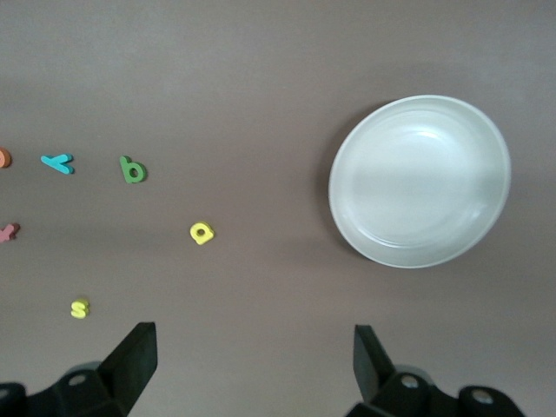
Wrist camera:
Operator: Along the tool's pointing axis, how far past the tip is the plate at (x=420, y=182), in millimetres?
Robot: Approx. 236 mm
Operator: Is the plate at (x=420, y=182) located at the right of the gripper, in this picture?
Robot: Yes
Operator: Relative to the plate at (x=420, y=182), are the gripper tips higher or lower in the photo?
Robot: Lower
